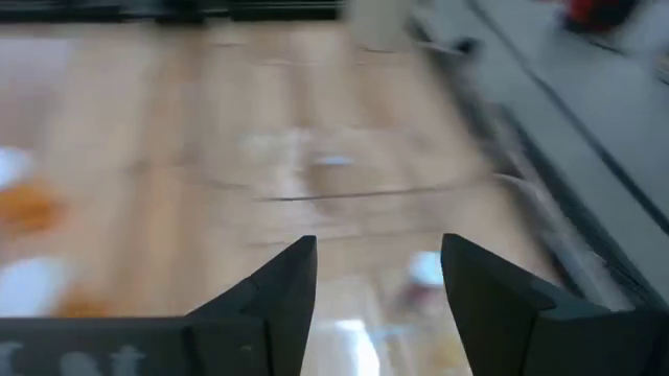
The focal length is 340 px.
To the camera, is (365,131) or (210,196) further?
(365,131)

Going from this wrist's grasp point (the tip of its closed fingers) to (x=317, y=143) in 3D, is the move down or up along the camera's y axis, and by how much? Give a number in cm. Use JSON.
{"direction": "up", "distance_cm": 7.3}

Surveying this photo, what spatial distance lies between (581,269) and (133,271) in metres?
0.423

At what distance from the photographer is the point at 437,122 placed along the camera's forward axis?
0.452 metres

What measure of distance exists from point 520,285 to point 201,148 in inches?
14.36

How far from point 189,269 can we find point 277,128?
192mm

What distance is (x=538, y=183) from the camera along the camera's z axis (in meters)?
0.407

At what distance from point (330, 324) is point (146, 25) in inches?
19.83

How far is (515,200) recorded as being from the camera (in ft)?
1.267

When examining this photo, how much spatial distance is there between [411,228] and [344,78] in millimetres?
250

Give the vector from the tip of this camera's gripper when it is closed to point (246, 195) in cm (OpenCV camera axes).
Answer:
(-10.2, -1.2, 23.6)

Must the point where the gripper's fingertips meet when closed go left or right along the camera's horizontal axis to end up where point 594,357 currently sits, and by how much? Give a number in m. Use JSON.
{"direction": "right", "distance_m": 0.025}

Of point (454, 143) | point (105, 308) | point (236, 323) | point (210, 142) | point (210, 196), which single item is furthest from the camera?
point (454, 143)

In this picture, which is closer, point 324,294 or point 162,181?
point 324,294

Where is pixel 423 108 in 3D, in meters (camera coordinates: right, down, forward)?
(0.122, -0.112, 0.466)

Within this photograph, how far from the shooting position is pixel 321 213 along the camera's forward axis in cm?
34.4

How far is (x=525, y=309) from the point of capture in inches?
2.40

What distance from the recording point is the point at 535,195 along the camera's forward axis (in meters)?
0.393

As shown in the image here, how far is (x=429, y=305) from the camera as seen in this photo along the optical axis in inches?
11.86

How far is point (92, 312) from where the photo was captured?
26.2 centimetres

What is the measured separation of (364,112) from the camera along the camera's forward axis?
17.54 inches

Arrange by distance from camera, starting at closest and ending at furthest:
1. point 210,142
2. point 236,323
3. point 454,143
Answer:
point 236,323
point 210,142
point 454,143

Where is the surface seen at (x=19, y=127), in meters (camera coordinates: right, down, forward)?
(-0.340, -0.066, 0.360)

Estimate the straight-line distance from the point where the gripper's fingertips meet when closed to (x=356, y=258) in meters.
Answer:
0.216

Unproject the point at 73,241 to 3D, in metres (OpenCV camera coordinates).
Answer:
(-0.232, 0.046, 0.296)

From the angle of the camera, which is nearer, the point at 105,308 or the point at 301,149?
the point at 105,308

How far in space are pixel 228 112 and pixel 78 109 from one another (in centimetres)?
16.8
